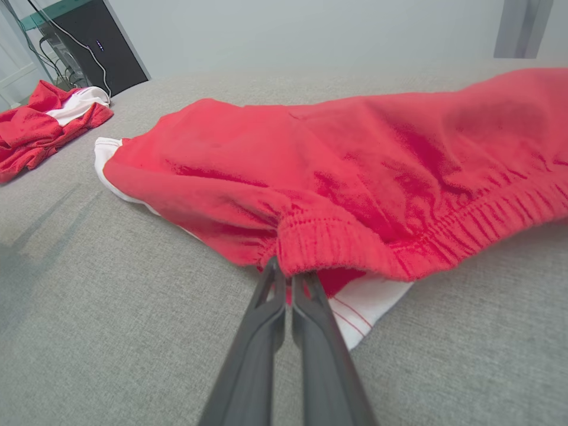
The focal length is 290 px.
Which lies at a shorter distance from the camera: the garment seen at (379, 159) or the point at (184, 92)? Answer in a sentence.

Weighing the garment seen at (379, 159) against the point at (184, 92) for camera distance, the nearer is the garment seen at (379, 159).

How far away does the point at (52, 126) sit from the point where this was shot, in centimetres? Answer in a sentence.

The distance between the lens and the point at (52, 126) is 39.0 cm.

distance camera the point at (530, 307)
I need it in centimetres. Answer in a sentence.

The point at (530, 307) is at a depth of 11.6 cm.

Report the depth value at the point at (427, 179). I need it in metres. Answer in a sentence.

The distance from the camera to the point at (427, 179) is 0.127 m.

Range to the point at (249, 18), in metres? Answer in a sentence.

From the lens, the point at (249, 18) is about 0.689 m away.

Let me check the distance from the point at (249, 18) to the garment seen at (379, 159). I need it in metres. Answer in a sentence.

The vector from the point at (249, 18) to the garment seen at (379, 159) has a length of 0.705 m.

